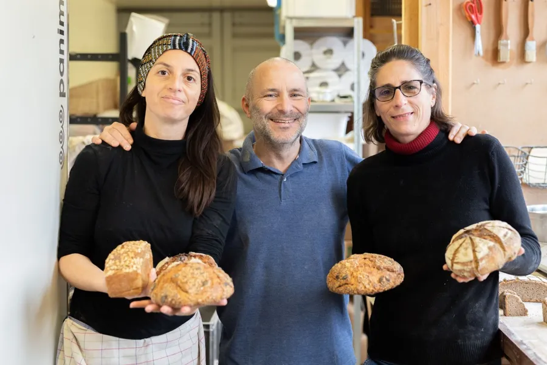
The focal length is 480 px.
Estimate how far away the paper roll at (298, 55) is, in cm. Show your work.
Endpoints: (281, 46), (311, 66)
Physical size ~ 23.6 cm
Apparent size = sqrt((311 - 281)**2 + (66 - 46)**2) = 36 px
Depth = focal length * physical size / apparent size = 480 * 23.6 / 36 = 314.7 cm
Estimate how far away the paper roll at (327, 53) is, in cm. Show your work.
Endpoints: (328, 36), (328, 69)
Physical size ~ 21.9 cm
Apparent size = 69 - 36 = 33 px
Depth = focal length * physical size / apparent size = 480 * 21.9 / 33 = 318.5 cm
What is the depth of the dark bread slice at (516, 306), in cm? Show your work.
Endpoints: (502, 309), (527, 309)
Physical size ~ 8.0 cm
Apparent size = 527 - 502 = 25 px
Depth = focal length * physical size / apparent size = 480 * 8.0 / 25 = 153.6 cm
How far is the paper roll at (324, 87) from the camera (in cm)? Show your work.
Endpoints: (307, 85), (339, 85)
Physical size ~ 21.4 cm
Apparent size = 339 - 307 = 32 px
Depth = focal length * physical size / apparent size = 480 * 21.4 / 32 = 321.0 cm
